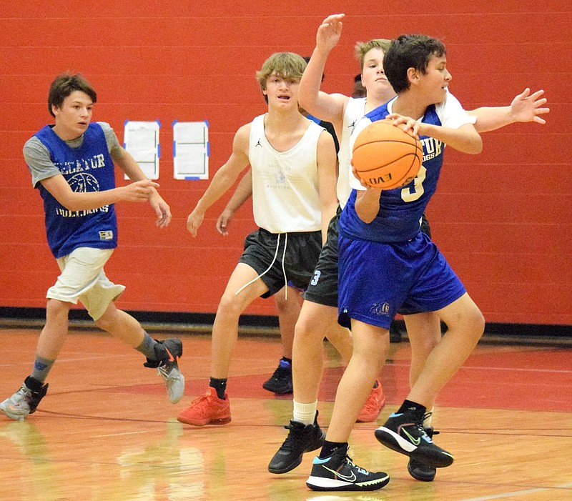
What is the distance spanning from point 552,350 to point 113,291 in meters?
5.57

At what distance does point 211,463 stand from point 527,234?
28.4 feet

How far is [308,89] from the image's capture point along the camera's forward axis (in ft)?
27.8

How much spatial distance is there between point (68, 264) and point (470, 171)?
6.24m

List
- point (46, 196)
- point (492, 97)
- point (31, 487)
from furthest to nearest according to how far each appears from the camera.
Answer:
point (492, 97) > point (46, 196) > point (31, 487)

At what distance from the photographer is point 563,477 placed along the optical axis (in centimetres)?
792

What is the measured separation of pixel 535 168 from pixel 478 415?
623cm

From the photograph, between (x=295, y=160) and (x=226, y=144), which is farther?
(x=226, y=144)

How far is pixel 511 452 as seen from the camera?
8.94m

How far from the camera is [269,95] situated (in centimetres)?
1057

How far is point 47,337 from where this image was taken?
1108 cm

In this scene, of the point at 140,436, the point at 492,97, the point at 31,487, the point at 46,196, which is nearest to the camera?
the point at 31,487

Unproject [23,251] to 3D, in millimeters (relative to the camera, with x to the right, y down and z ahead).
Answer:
(-2311, 13, 19234)

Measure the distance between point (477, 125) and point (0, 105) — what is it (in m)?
11.6

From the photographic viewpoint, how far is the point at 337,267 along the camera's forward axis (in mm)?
8539

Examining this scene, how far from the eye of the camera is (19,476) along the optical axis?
8062 mm

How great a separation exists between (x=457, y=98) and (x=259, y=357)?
290cm

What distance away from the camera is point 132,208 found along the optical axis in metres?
18.7

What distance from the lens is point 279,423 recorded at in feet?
34.4

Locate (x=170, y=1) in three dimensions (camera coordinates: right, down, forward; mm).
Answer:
(-974, -2098, 18437)

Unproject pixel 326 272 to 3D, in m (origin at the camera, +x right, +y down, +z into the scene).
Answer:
(0.16, 0.09, 8.55)

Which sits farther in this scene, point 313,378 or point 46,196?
point 46,196

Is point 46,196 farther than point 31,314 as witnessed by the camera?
No
